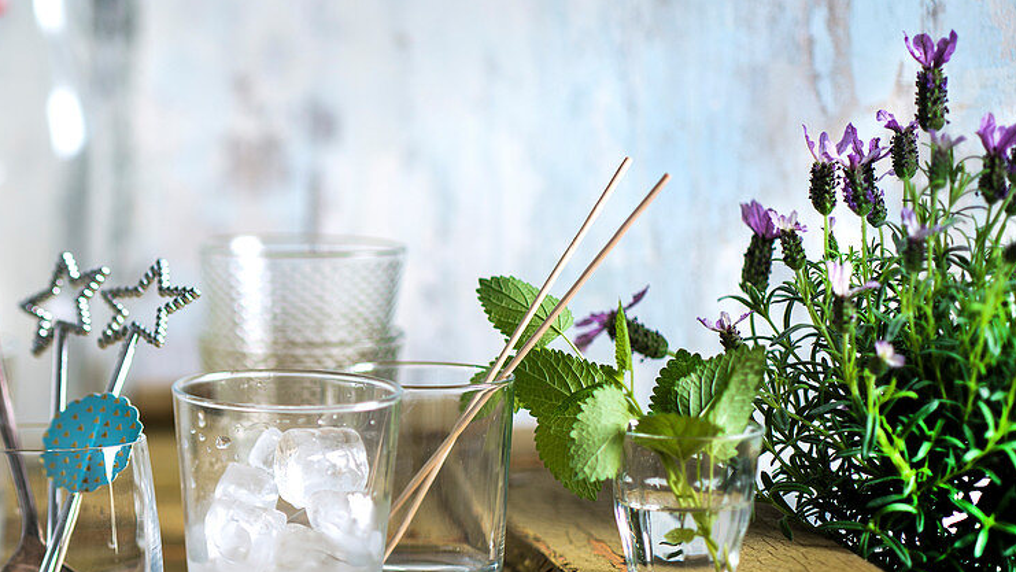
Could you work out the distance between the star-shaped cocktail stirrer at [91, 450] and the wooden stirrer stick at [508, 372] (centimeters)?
14.4 cm
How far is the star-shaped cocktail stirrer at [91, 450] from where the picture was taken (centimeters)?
66.9 cm
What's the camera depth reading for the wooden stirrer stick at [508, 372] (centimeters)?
72.9 cm
